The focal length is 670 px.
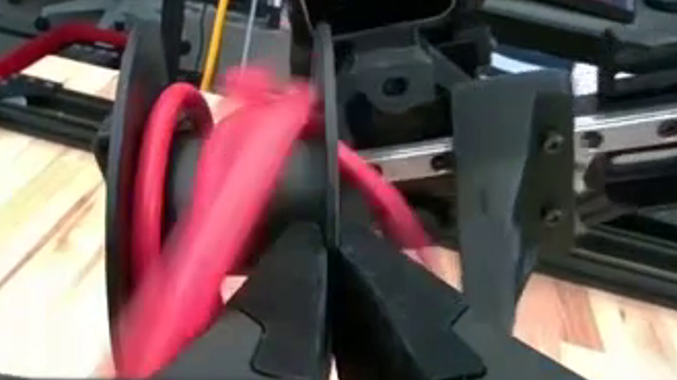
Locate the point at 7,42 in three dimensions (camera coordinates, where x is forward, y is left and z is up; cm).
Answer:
(270.2, 144.3, 64.3)

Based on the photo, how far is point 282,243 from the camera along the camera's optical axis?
9.2 cm

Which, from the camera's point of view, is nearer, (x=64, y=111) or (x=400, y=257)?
(x=400, y=257)

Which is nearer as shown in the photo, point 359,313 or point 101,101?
point 359,313

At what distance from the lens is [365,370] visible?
3.19 inches

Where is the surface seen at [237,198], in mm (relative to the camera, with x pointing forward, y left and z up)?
(100, 15, -1)

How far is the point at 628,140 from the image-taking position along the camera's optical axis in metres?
0.194

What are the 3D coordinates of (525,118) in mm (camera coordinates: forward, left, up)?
(169, -45, 18)

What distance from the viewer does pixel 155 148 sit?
10.9cm

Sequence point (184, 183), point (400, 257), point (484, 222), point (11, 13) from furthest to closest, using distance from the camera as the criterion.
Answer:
point (11, 13) → point (484, 222) → point (184, 183) → point (400, 257)

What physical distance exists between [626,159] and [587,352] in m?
0.352

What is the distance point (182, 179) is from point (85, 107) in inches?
23.06

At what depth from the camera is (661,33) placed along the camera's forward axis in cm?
18.6

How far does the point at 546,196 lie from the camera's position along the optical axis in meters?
0.186

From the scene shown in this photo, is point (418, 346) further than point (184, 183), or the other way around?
point (184, 183)

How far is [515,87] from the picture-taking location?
17.1 cm

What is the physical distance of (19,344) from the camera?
409 mm

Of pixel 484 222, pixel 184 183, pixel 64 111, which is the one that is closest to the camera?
pixel 184 183

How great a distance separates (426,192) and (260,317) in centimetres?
14.2

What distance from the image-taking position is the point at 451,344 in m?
0.067

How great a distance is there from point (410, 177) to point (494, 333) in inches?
5.19

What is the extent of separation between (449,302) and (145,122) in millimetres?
63

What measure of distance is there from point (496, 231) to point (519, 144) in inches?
1.04
